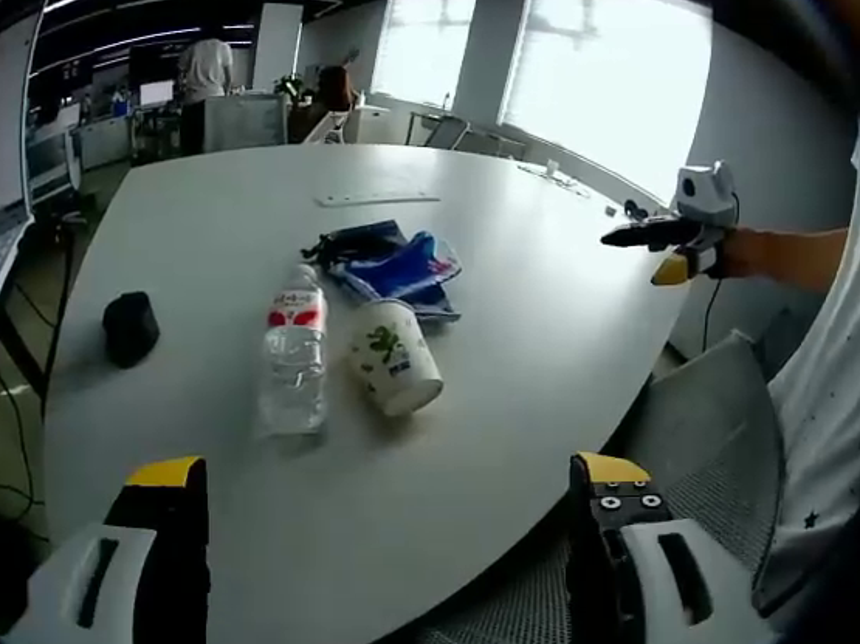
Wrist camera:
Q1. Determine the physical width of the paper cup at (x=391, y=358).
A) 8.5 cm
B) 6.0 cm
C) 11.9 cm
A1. B) 6.0 cm

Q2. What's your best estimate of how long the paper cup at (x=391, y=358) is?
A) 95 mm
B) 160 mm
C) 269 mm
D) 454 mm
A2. A) 95 mm

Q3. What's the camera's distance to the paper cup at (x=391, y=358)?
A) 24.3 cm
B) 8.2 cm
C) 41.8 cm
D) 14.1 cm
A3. A) 24.3 cm

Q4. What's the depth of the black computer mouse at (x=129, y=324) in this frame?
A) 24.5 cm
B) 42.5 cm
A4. A) 24.5 cm

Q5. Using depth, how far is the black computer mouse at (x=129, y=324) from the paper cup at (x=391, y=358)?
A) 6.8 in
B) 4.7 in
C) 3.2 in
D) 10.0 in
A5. D) 10.0 in

